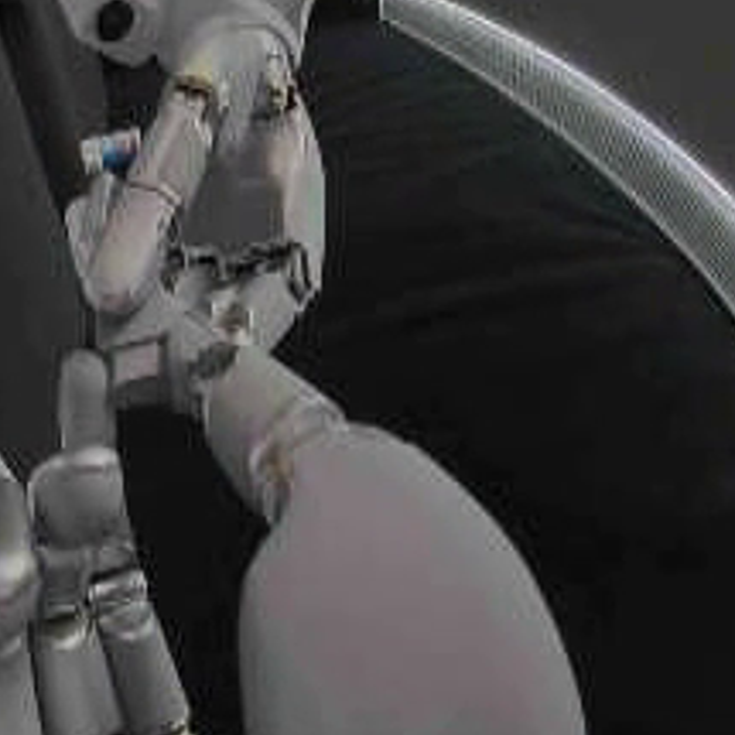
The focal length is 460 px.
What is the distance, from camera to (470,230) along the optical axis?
133.1 cm

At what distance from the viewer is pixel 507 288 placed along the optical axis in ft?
3.92

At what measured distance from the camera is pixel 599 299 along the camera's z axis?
122.5 cm

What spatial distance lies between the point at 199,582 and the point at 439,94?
1.85 meters

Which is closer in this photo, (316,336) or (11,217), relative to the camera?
(11,217)

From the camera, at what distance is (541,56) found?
1.81 m

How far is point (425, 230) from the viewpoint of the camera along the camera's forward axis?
1305 millimetres

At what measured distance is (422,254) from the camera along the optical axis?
1.24 meters

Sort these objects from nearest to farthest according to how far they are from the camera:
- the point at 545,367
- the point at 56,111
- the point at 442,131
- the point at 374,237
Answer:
the point at 56,111 < the point at 545,367 < the point at 374,237 < the point at 442,131

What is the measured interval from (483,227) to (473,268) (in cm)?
17.6

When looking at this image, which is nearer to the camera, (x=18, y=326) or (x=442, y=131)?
(x=18, y=326)

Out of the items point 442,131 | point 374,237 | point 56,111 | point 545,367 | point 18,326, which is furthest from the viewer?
point 442,131

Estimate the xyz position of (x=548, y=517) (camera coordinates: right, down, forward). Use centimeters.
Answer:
(34.5, 20.4, 83.7)

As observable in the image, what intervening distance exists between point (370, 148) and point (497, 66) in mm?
908

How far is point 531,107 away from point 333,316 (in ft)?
4.69

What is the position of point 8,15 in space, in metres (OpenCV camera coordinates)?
(-0.591, -0.578, 0.610)

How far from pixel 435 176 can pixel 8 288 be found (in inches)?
52.77

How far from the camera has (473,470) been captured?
87.7 centimetres

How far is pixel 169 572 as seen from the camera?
70.7cm

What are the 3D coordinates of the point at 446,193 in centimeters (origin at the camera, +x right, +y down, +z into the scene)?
(25.4, -42.4, 144.0)

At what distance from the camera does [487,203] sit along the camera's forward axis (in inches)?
56.25

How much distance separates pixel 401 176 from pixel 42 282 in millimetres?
1192

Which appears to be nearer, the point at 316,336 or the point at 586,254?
the point at 316,336
